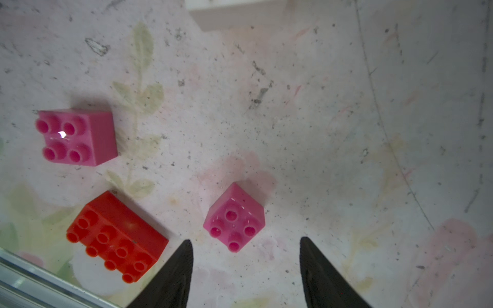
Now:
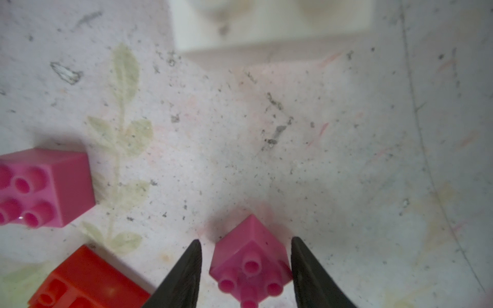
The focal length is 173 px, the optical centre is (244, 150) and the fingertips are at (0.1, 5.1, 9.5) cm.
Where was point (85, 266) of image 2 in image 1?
[110, 205]
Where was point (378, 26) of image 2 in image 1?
[337, 6]
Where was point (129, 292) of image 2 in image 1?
[144, 230]
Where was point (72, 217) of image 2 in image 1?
[102, 160]
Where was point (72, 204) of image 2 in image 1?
[102, 150]
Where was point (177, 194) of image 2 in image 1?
[182, 146]
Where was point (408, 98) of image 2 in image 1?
[363, 64]
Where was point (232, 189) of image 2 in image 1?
[226, 141]
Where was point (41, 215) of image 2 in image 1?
[82, 153]
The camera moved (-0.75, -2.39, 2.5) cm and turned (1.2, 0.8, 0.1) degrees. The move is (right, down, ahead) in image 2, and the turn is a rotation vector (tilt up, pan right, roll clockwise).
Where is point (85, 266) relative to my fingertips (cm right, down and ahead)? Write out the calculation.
In image 1: (110, 205)
Lens distortion: small
Without the rotation = (110, 205) rotated by (-1.2, -0.8, -0.1) degrees = (105, 210)
Disparity in y = 210 - 266 = -56 px
Pixels from centre = 210 - 150 = 60 px
Depth = (focal length · move down - pixels from centre · move ahead) / disparity = (173 · (-2.39) - 60 · 2.5) / (-56) = (-413.47 - 150) / (-56) = -563.47 / (-56) = 10.1 cm
Right of the camera ≈ -9.3 cm
Down from the camera ≈ 6.3 cm
From the fingertips = (right, down, depth) - fingertips = (-9.3, 6.3, 10.1) - (0.1, 5.1, 9.5) = (-9.4, 1.2, 0.6) cm
Is that point where the fingertips would close? no
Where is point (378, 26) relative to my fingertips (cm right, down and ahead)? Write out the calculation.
In image 1: (337, 6)
Lens distortion: small
Without the rotation = (337, 6) rotated by (-1.2, -0.8, -0.1) degrees = (332, 13)
Disparity in x = 332 - 378 = -46 px
Pixels from centre = 332 - 244 = 88 px
Depth = (focal length · move right - pixels from centre · move ahead) / disparity = (173 · (-0.75) - 88 · 2.5) / (-46) = (-129.75 - 220) / (-46) = -349.75 / (-46) = 7.6 cm
Right of the camera ≈ 6.0 cm
Down from the camera ≈ -5.1 cm
From the fingertips = (right, down, depth) - fingertips = (6.0, -5.1, 7.6) - (0.1, 5.1, 9.5) = (5.9, -10.2, -1.9) cm
Is that point where the fingertips would close? no
